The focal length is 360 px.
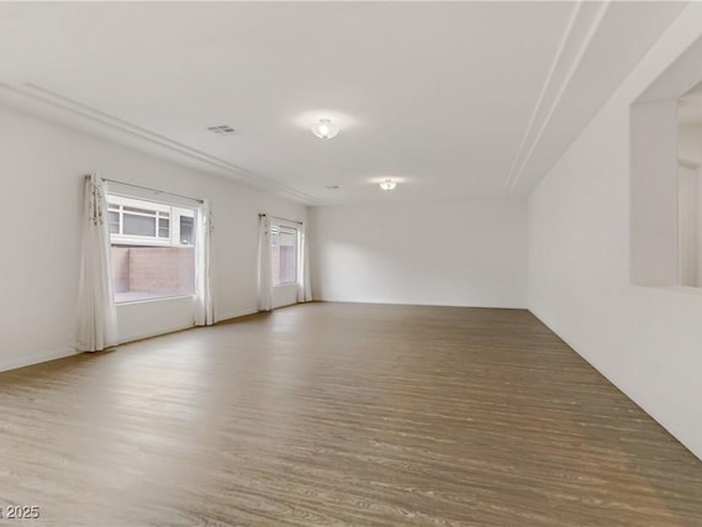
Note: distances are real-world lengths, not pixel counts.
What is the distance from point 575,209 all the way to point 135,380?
5.14m

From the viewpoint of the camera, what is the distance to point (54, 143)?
421 cm

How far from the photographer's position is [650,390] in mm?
2459

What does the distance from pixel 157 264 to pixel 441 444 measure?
5520 millimetres

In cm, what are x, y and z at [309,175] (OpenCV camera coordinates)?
(-77, -162, 673)

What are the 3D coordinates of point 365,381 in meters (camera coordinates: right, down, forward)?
(0.14, 1.08, 3.29)

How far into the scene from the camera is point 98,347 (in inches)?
176

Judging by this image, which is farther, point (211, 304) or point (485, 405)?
point (211, 304)

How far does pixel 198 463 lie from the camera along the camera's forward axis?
1.97 m

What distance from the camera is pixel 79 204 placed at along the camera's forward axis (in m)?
4.48

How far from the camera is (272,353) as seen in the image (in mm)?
4346

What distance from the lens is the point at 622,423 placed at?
2.34 metres

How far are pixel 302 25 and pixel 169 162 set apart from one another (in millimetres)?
4084

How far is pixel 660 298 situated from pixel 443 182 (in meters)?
5.10

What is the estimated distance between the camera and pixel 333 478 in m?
1.81

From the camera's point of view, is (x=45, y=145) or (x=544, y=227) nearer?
(x=45, y=145)

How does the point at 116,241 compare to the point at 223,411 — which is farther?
the point at 116,241

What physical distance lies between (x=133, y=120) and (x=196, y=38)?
208cm

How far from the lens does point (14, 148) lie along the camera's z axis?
384cm

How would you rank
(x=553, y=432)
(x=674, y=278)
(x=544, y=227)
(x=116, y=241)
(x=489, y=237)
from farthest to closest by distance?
(x=489, y=237) > (x=544, y=227) > (x=116, y=241) > (x=674, y=278) > (x=553, y=432)

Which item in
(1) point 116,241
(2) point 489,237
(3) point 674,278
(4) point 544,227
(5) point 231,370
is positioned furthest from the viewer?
(2) point 489,237

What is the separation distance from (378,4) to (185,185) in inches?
188

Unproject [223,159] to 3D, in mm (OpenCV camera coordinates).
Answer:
(-1967, -1611, 5690)
